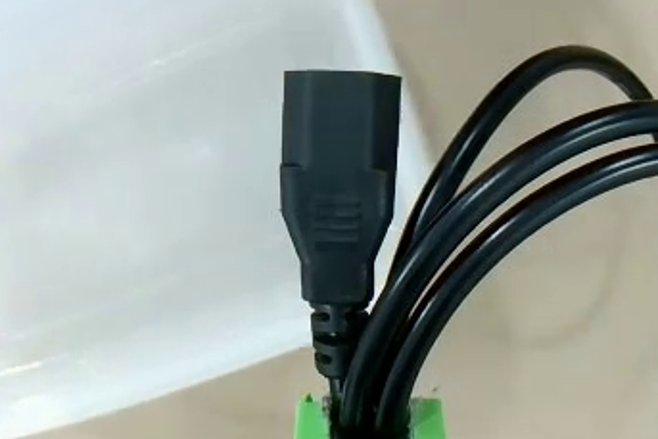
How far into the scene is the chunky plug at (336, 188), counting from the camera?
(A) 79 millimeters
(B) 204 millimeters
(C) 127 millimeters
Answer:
(C) 127 millimeters
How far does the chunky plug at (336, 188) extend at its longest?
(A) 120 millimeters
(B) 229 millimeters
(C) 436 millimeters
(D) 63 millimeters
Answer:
(D) 63 millimeters
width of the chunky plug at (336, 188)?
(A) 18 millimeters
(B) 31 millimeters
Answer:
(A) 18 millimeters
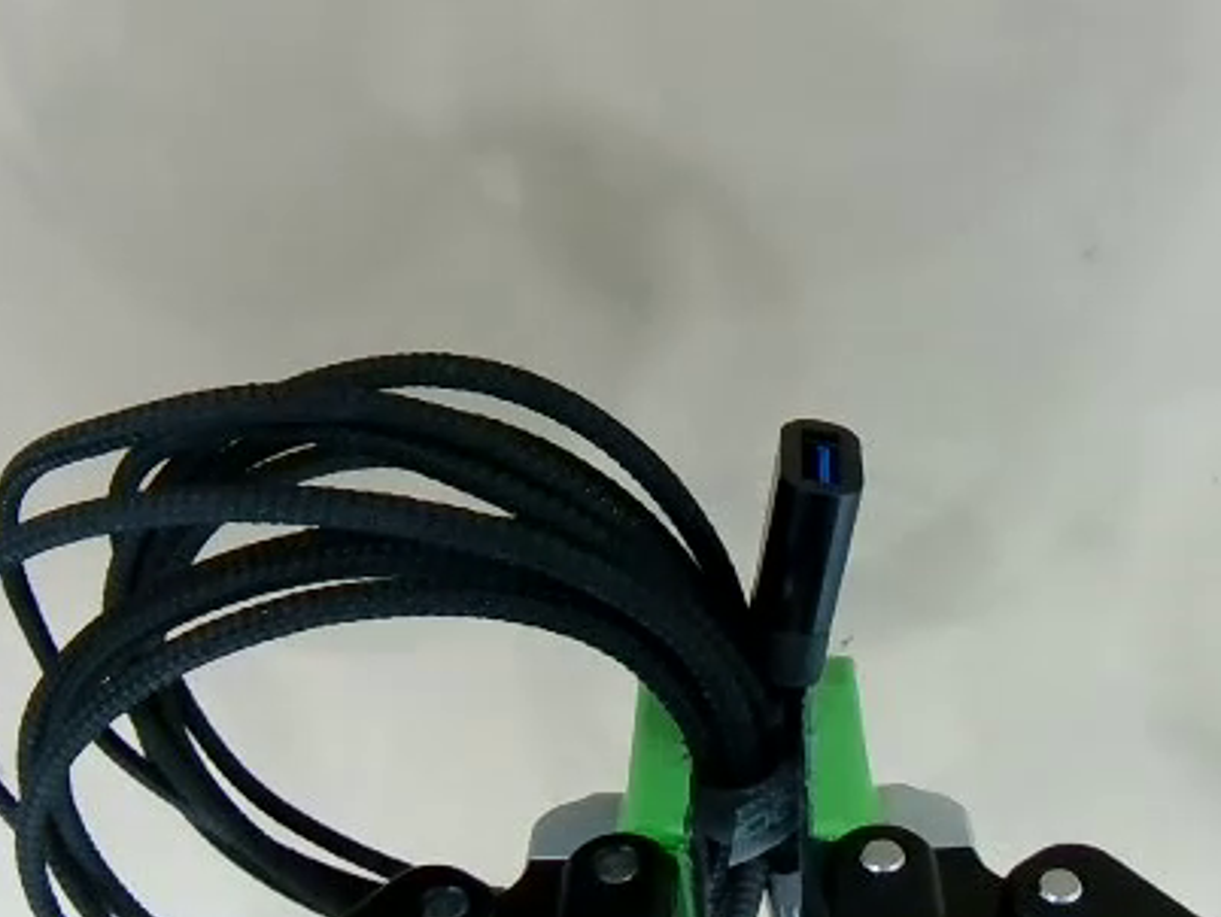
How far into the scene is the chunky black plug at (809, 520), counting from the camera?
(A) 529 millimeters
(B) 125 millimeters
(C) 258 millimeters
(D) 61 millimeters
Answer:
(B) 125 millimeters
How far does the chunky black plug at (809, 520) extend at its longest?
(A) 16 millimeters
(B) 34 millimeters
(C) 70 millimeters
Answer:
(B) 34 millimeters
